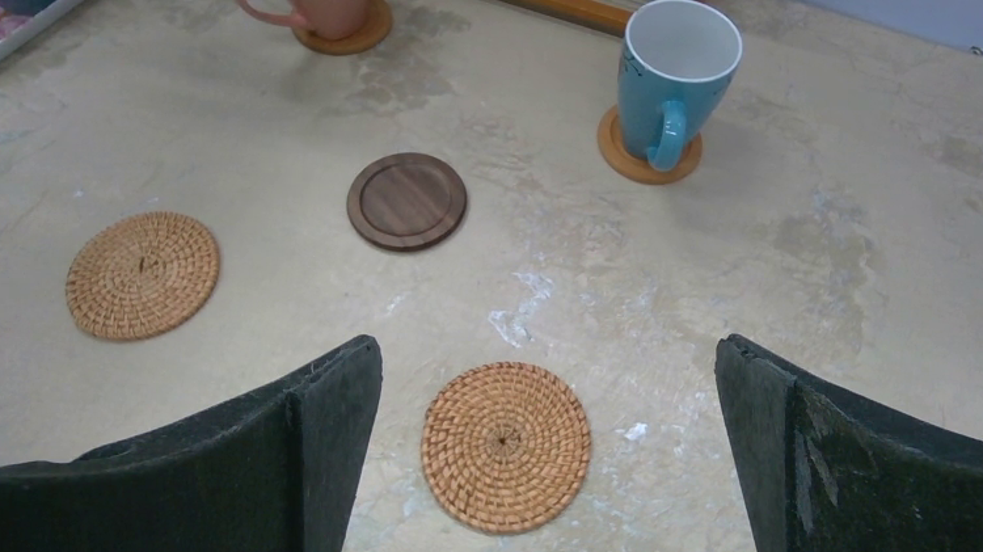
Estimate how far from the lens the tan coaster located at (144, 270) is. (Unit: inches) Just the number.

15.5

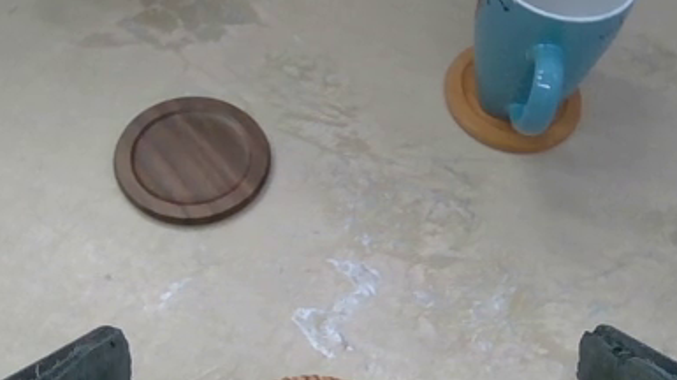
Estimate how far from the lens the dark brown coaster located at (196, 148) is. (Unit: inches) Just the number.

17.7

